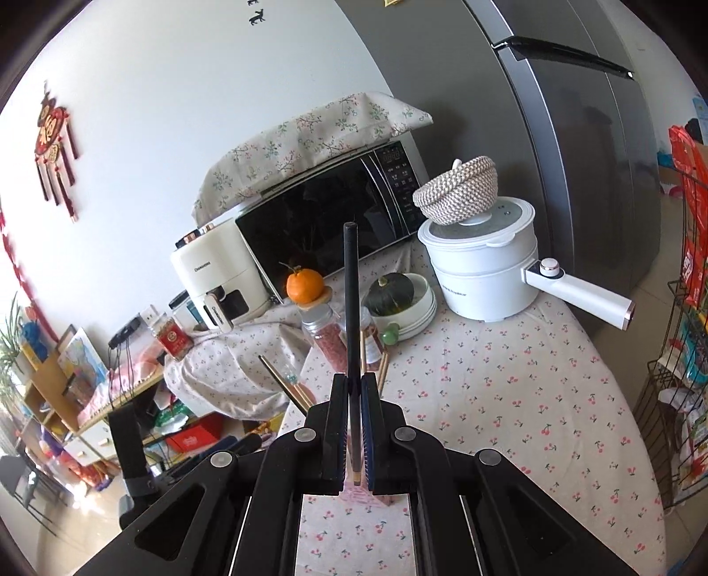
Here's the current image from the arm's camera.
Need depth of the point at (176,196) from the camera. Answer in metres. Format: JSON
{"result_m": 0.771}
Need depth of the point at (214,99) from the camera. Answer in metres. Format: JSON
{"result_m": 0.645}
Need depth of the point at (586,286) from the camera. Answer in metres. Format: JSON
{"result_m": 0.295}
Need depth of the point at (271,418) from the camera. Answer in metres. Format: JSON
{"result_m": 0.796}
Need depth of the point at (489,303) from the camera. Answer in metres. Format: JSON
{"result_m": 0.451}
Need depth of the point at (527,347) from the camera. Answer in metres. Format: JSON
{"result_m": 0.396}
